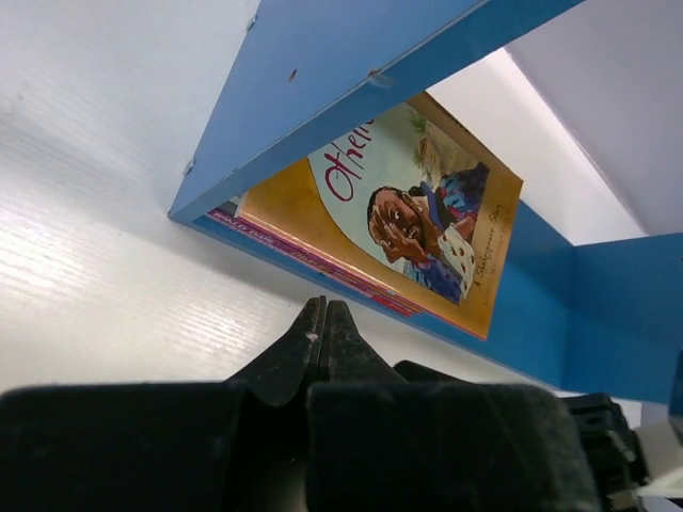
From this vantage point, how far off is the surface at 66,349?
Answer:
~8.6 in
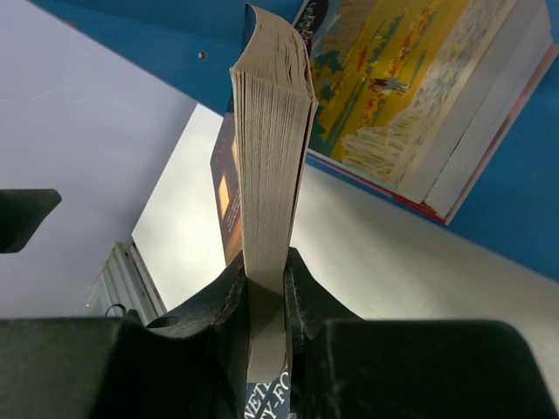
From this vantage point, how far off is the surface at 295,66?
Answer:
~3.8 in
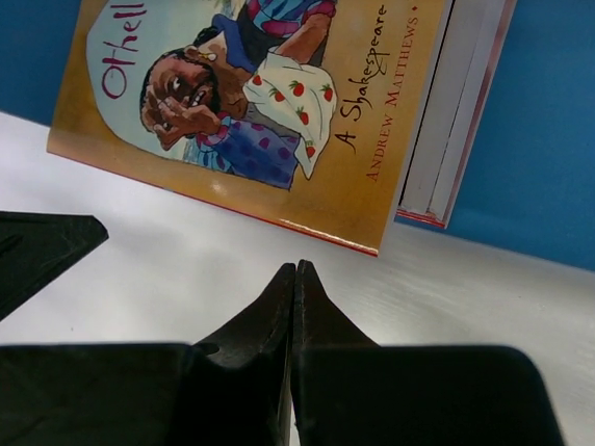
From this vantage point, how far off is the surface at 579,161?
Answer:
~6.7 in
